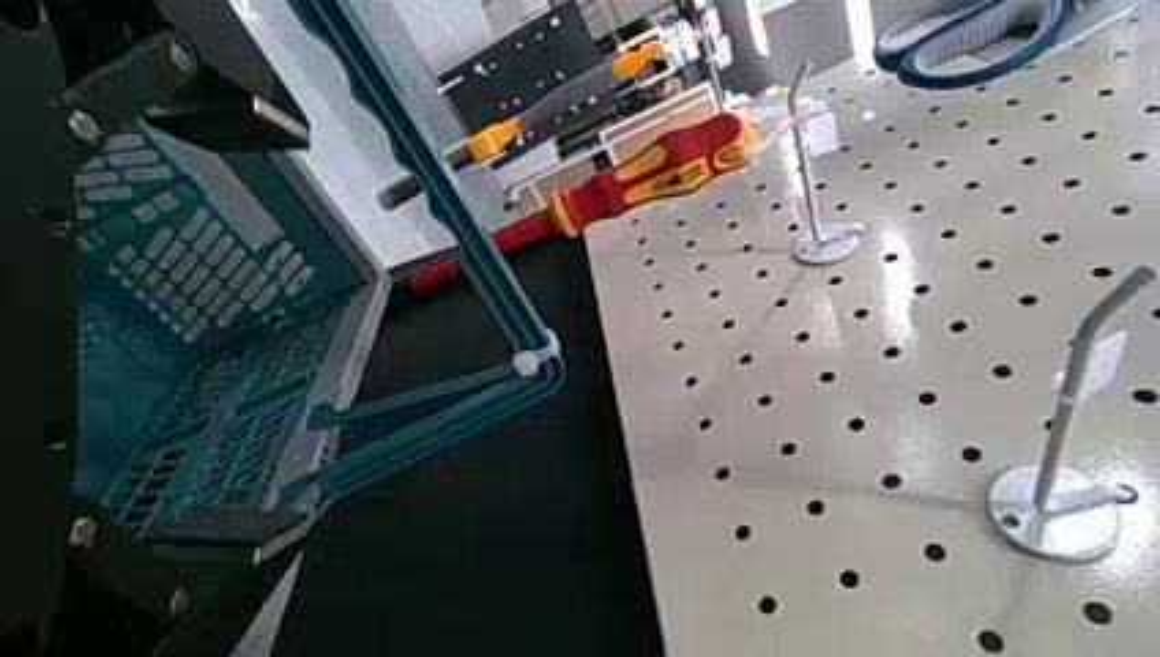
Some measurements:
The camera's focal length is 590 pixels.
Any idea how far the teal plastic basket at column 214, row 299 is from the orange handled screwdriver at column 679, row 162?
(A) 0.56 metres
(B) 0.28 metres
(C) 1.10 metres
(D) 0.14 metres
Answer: B
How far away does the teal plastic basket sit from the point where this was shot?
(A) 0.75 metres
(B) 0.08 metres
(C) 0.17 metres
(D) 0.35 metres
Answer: D
